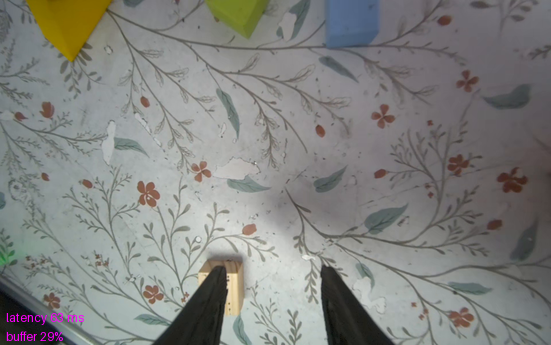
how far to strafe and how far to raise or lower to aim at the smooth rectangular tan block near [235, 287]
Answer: The offset is 2.5 centimetres to the left and 4.3 centimetres down.
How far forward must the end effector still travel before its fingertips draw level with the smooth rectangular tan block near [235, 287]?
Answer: 2.4 centimetres.
